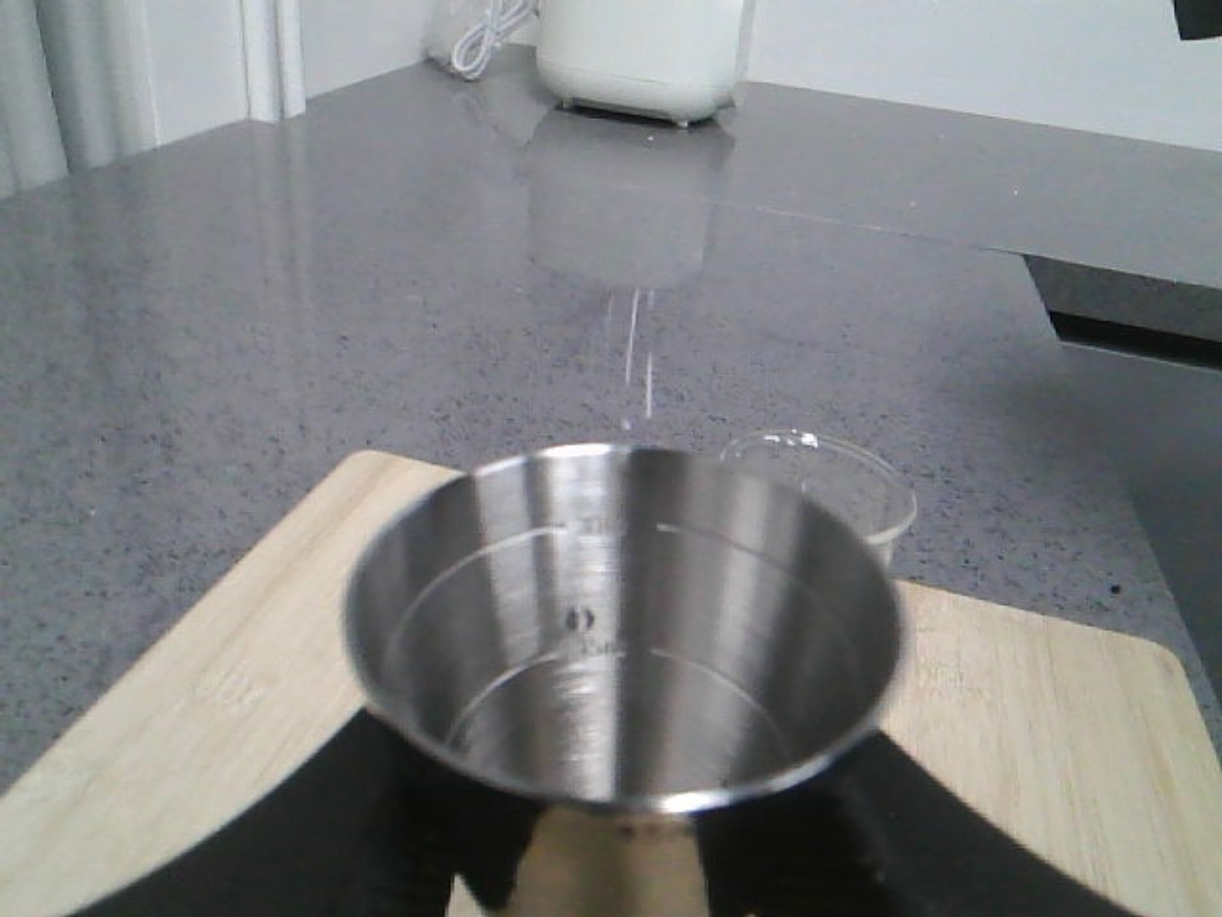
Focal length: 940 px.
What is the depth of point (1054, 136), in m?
1.131
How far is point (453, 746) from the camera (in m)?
0.095
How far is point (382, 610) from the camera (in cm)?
8.5
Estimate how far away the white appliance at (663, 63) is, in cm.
93.5
